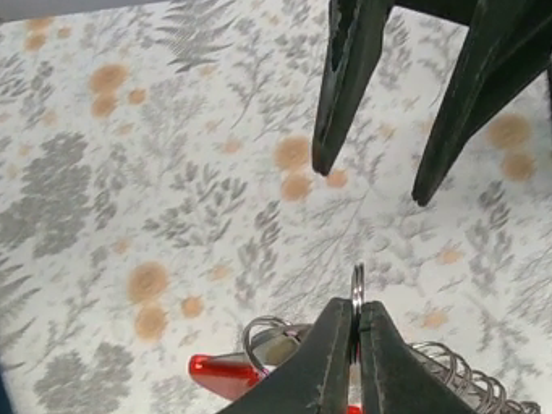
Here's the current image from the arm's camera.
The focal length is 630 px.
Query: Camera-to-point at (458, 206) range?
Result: about 531 millimetres
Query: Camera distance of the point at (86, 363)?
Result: about 562 millimetres
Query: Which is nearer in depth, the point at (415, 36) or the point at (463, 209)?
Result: the point at (463, 209)
